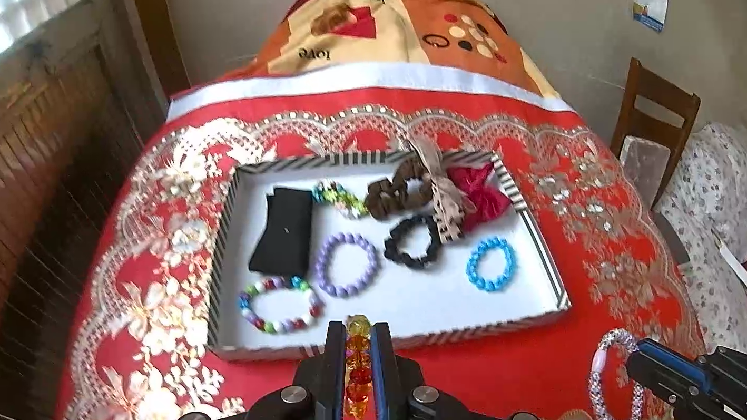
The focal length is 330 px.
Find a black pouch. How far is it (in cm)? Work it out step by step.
Location: (284, 231)
Endpoints: (263, 230), (311, 236)
Span in pixels = sqrt((311 - 263)^2 + (236 - 230)^2) = 48 px
Physical span ≈ 4.9 cm
Distance = focal length * physical span / span in pixels = 330 * 4.9 / 48 = 33.7 cm
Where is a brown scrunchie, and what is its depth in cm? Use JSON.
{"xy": [394, 191], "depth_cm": 35.5}
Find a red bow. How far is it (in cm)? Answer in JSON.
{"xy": [481, 199], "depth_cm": 35.4}
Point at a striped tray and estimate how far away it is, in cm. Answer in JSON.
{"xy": [544, 318], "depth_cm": 26.6}
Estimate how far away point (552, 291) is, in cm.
28.9
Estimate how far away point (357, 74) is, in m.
0.442
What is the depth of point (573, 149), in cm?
44.1
